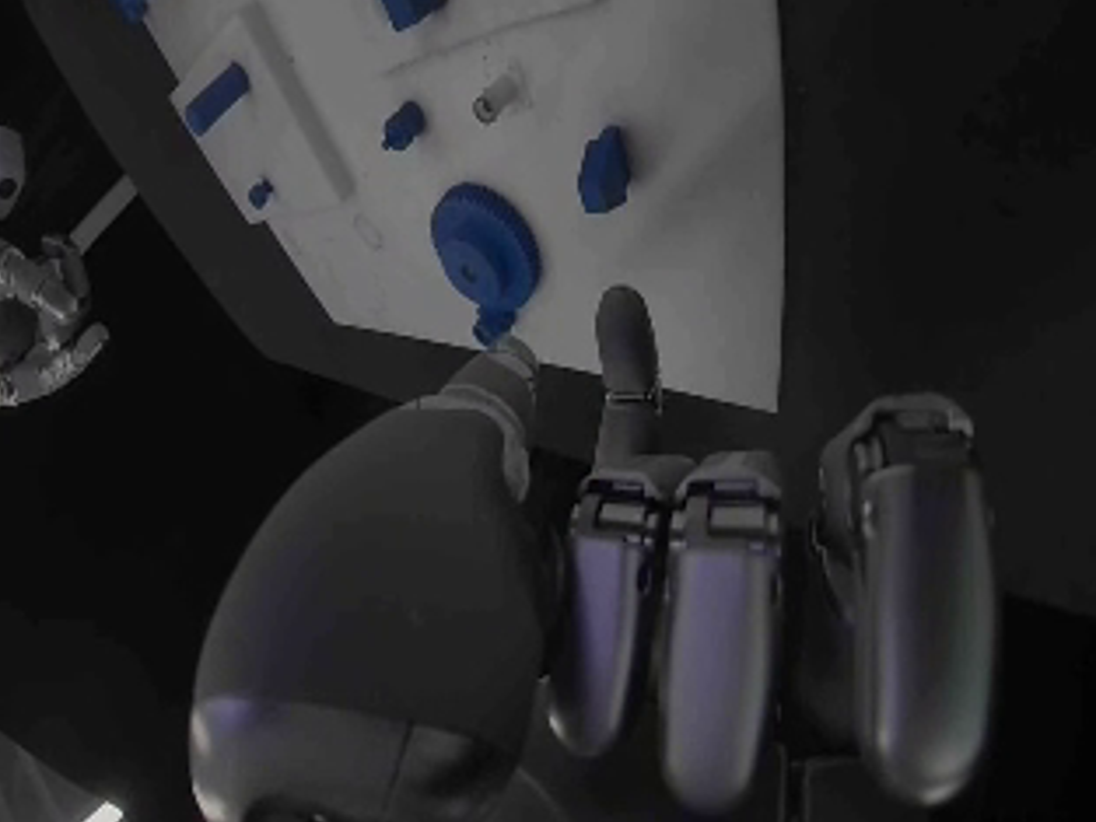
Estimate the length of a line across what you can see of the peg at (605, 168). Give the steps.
Physical size: about 2.6 cm
Edges: (605, 127), (605, 211)
Size in the image = 211 - 127 = 84 px
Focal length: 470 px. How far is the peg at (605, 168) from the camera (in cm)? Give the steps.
Distance = focal length * physical size / size in the image = 470 * 2.6 / 84 = 14.5 cm
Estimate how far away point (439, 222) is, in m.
0.228
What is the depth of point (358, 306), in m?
0.366
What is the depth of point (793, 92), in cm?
12.3
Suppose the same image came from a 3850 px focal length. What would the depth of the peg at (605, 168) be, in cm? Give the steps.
Distance = focal length * physical size / size in the image = 3850 * 2.6 / 84 = 119.2 cm
